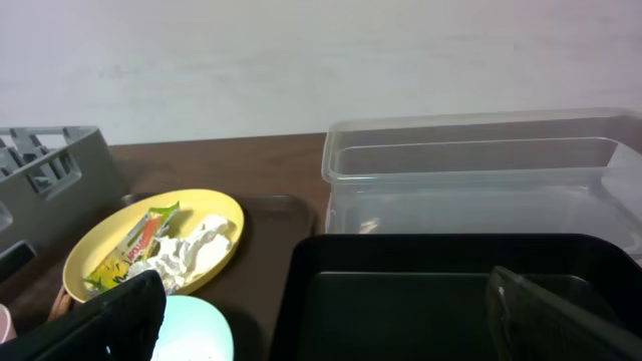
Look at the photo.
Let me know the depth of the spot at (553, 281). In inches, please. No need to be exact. Looks like 11 in.
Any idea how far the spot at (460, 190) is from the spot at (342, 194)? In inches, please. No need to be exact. ~5 in
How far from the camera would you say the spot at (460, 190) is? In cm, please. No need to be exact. Close to 35 cm.
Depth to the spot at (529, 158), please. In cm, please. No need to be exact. 38 cm or so.
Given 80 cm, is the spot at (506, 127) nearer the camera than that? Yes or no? Yes.
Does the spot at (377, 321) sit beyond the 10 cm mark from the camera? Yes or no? Yes.
